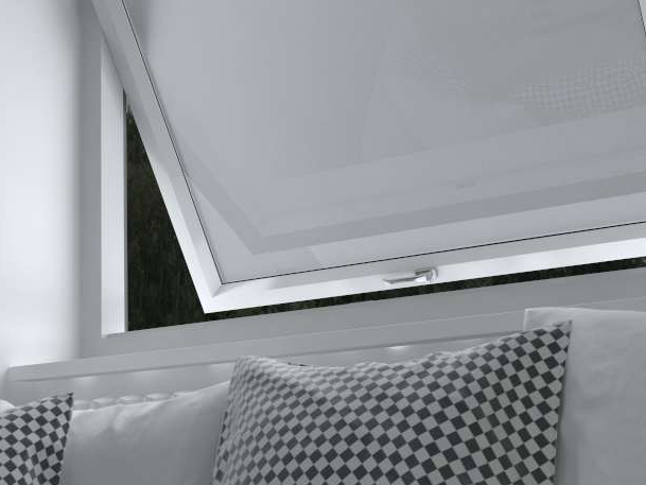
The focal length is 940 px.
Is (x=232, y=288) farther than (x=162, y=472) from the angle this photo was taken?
Yes

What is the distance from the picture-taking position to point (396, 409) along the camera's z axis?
1102 mm

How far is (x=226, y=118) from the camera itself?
2286 mm

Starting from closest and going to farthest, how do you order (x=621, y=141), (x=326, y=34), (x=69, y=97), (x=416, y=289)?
(x=621, y=141), (x=326, y=34), (x=69, y=97), (x=416, y=289)

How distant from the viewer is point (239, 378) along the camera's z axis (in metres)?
1.37

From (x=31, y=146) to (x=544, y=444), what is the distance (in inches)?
57.9

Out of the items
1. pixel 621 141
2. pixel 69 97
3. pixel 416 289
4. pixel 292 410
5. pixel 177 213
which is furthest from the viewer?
pixel 416 289

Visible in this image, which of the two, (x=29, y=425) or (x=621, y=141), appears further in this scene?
(x=621, y=141)

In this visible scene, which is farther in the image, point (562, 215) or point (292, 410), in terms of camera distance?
point (562, 215)

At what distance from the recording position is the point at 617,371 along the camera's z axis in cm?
103

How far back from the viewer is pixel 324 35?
210cm

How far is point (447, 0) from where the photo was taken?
1.96m

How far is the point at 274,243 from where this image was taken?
2366mm

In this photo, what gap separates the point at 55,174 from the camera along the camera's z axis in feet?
7.18

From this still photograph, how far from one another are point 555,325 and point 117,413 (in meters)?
0.66

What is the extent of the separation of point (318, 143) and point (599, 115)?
65 centimetres

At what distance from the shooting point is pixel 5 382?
1.98 metres

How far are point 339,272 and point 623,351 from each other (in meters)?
1.29

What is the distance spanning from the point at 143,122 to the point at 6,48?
1.26 feet

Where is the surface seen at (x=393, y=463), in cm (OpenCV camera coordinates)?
(8, 24, 105)

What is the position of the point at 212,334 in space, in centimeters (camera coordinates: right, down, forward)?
(-23, 20, 200)

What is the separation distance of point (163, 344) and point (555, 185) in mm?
914

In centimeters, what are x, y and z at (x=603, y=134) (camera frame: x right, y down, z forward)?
(58, -22, 193)
